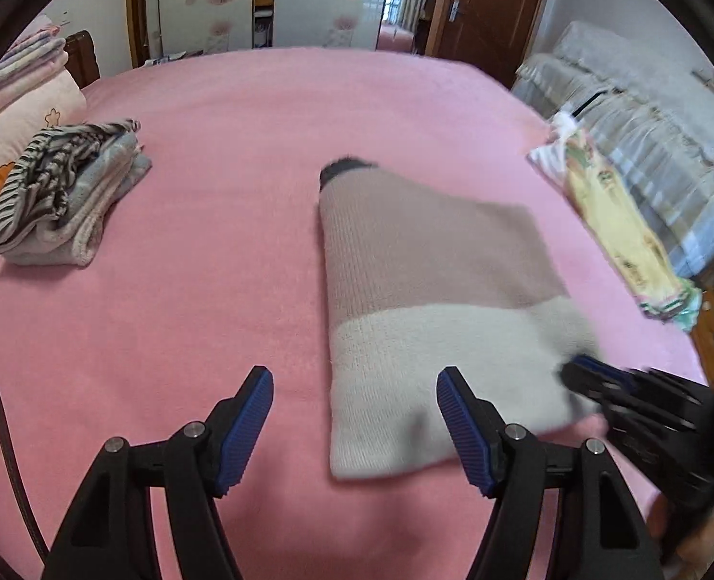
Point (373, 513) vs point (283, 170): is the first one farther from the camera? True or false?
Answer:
False
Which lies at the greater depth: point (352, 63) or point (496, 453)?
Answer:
Point (352, 63)
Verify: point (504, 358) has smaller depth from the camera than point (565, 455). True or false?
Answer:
False
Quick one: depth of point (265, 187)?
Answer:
32.5 cm
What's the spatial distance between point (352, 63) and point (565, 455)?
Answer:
110.3 cm
